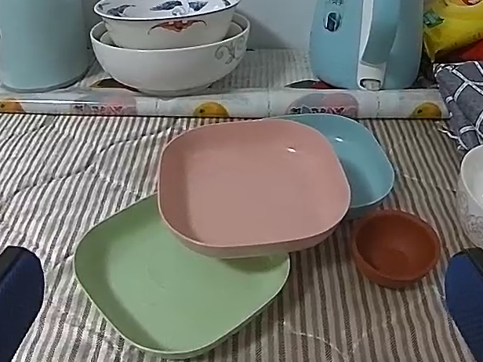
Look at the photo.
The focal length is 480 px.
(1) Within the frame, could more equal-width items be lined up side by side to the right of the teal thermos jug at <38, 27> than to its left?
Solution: Yes
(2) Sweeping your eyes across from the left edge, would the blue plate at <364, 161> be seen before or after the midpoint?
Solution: After
